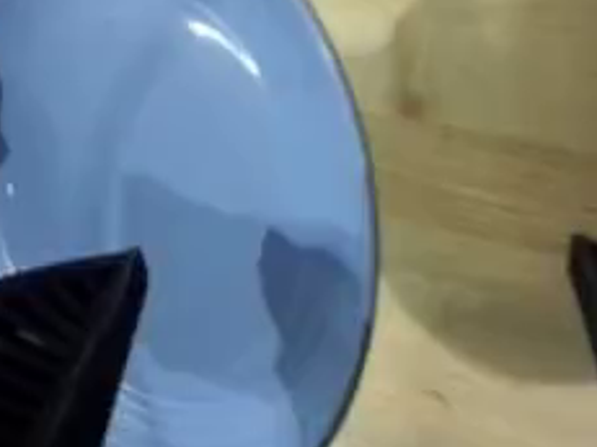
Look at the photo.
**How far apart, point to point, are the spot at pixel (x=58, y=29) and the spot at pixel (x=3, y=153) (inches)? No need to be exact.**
about 2 inches

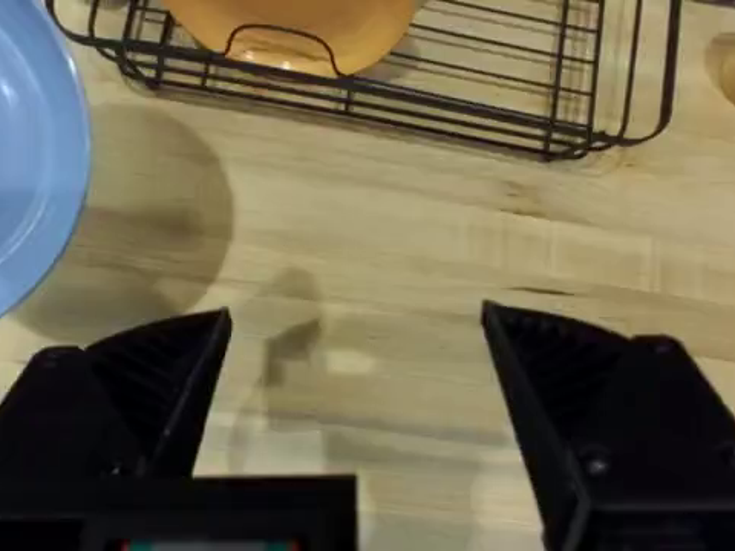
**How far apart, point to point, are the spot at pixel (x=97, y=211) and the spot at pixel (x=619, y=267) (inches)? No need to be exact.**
about 16 inches

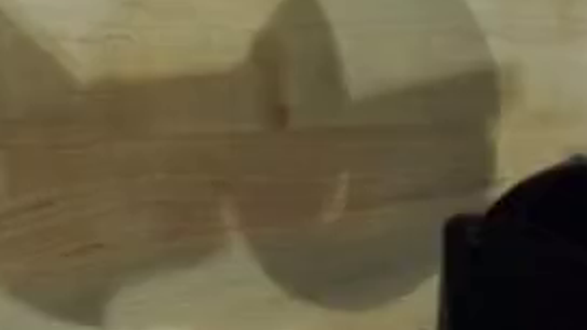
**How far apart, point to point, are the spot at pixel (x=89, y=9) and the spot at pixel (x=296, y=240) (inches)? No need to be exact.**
about 6 inches

